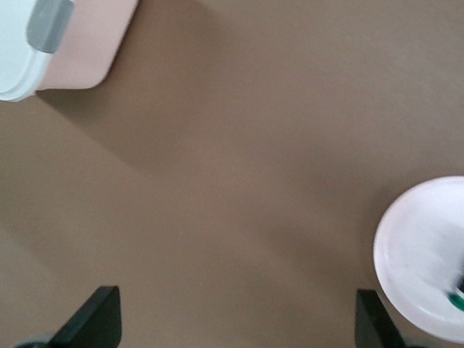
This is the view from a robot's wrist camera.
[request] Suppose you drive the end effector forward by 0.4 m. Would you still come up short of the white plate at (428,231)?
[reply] no
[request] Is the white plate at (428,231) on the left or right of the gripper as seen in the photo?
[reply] Easy: right.
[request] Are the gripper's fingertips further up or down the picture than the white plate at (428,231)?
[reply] In the picture, the gripper's fingertips appear further down.
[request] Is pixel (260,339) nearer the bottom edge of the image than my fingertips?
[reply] Yes.
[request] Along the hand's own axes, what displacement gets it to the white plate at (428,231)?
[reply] Shift 0.198 m to the right, 0.065 m down and 0.290 m forward.
